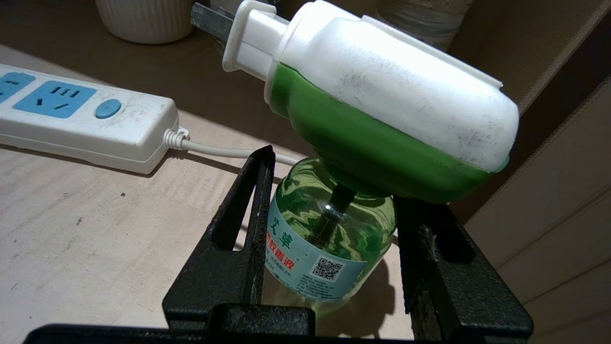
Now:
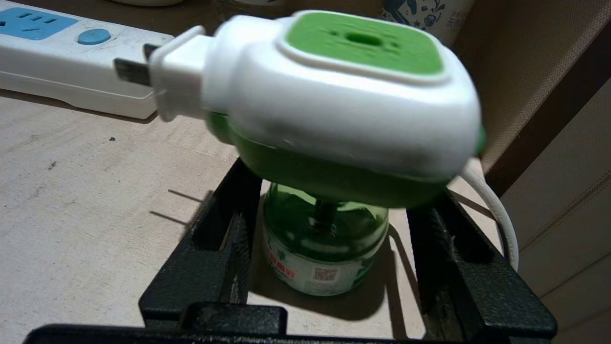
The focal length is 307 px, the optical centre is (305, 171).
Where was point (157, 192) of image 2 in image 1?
[154, 243]
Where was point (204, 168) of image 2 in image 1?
[192, 220]
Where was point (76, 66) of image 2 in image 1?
[94, 140]
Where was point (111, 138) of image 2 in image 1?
[122, 194]
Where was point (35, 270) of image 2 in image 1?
[68, 309]
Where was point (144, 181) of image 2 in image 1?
[145, 234]
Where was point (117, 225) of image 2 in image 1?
[124, 273]
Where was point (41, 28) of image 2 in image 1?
[68, 104]
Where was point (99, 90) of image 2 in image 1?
[112, 155]
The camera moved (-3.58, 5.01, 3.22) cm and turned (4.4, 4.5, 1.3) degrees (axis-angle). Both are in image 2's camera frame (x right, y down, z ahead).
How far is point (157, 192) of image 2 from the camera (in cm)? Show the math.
Same point in image 1: (154, 243)
Lens distortion: small
Corrected for the turn = (154, 243) rotated by (-4.4, -4.5, -1.3) degrees = (121, 276)
Parallax in y = 276 - 192 = 84 px
Pixels from centre = 276 - 171 = 105 px
Depth = (focal length * move down - pixels from centre * move ahead) / parallax = (307 * 5.01 - 105 * 3.22) / 84 = (1538.07 - 338.1) / 84 = 1199.97 / 84 = 14.3 cm
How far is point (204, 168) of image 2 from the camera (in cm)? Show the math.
Same point in image 1: (192, 220)
Lens distortion: small
Corrected for the turn = (192, 220) rotated by (-4.4, -4.5, -1.3) degrees = (163, 250)
Parallax in y = 250 - 168 = 82 px
Pixels from centre = 250 - 171 = 79 px
Depth = (focal length * move down - pixels from centre * move ahead) / parallax = (307 * 5.01 - 79 * 3.22) / 82 = (1538.07 - 254.38) / 82 = 1283.69 / 82 = 15.7 cm
